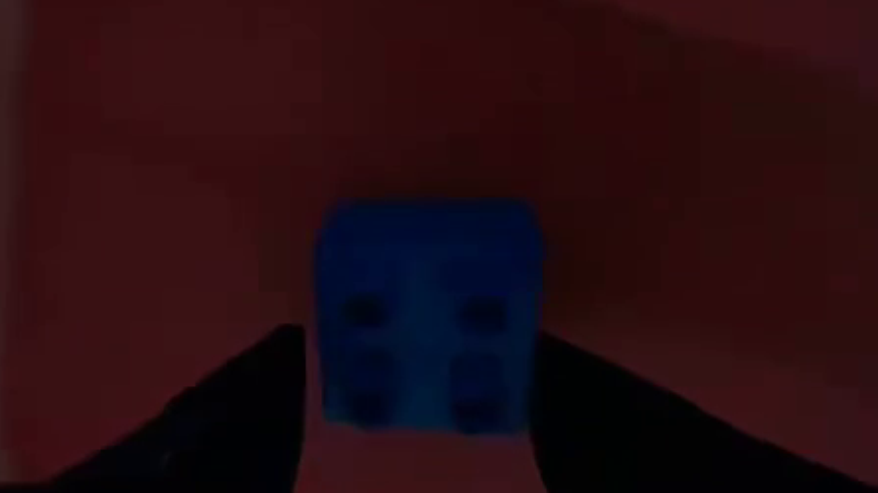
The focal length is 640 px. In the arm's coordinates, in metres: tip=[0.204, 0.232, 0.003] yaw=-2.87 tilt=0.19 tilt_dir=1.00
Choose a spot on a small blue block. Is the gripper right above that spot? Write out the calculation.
Small blue block: pixel (431, 310)
Where the gripper would land: (422, 350)
Offset right in the picture ≈ 0.001 m
Offset up in the picture ≈ 0.015 m
Picture right, in the arm's axes = (cos(yaw), sin(yaw)) = (cos(-2.87), sin(-2.87)) = (-0.963, -0.268)
Picture up, in the arm's axes = (-sin(yaw), cos(yaw)) = (0.268, -0.963)
Move = offset right × picture right + offset up × picture up = 0.001 × (-0.963, -0.268) + 0.015 × (0.268, -0.963) = (0.003, -0.015) m
New position = tip + move = (0.204, 0.232) + (0.003, -0.015) = (0.207, 0.217) m
Distance to move = √(0.003² + (-0.015)²) = 0.015 m
Lined up (within 0.02 m)? 0.015 < 0.02, so yes
